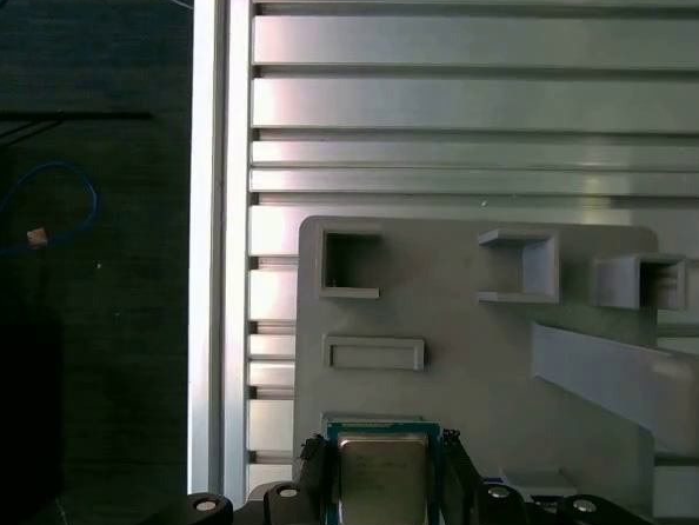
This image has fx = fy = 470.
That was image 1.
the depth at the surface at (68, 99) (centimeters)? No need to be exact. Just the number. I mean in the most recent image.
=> 118
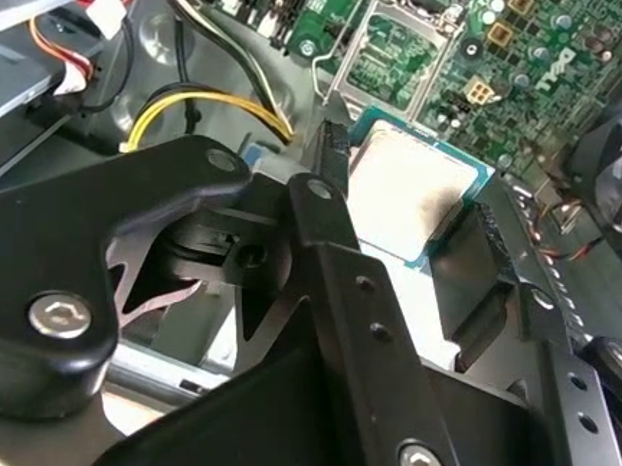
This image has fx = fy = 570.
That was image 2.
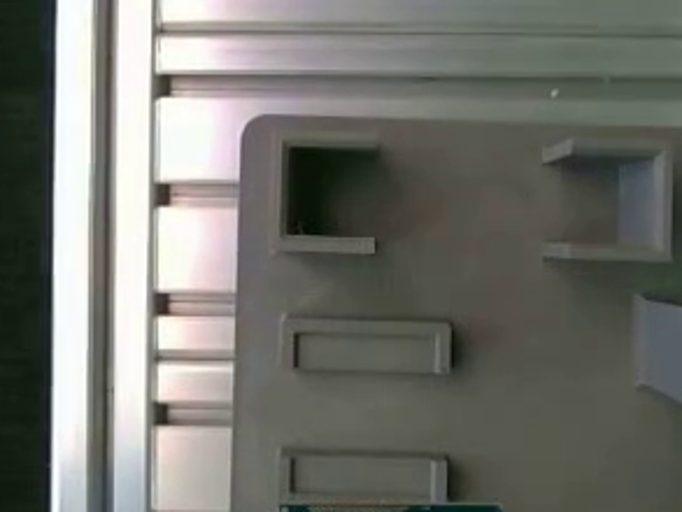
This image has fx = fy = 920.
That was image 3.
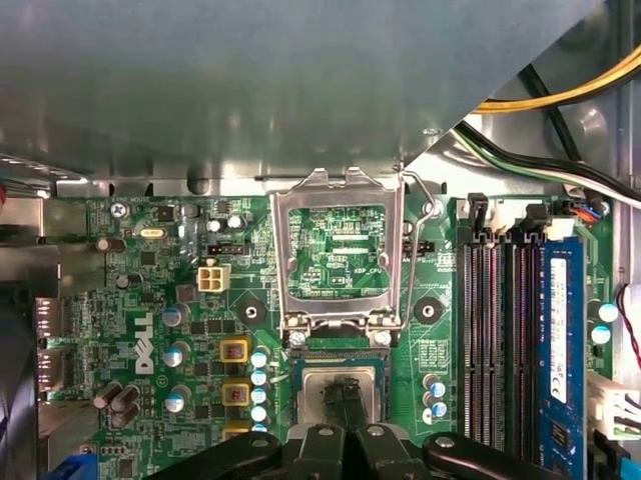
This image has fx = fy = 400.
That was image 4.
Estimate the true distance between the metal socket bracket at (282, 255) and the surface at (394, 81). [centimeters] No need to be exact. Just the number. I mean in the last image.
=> 10
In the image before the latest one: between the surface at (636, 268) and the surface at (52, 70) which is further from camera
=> surface at (52, 70)
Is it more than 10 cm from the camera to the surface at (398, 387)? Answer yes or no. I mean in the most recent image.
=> Yes.
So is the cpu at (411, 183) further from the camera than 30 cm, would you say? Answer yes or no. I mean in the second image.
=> No.
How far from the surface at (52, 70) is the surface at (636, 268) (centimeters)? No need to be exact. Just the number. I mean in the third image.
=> 101
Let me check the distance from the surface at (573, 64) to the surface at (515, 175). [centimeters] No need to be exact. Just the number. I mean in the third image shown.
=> 5
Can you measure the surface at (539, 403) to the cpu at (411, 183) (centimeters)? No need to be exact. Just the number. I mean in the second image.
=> 7
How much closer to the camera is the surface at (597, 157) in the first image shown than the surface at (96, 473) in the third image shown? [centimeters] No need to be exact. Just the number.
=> 5
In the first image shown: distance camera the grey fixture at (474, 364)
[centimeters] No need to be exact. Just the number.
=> 28
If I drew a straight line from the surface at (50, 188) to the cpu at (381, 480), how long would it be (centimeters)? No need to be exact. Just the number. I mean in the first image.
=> 131
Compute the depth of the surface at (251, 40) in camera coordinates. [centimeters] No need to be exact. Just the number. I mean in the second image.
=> 31
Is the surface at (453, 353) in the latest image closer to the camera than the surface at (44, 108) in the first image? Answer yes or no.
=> Yes.
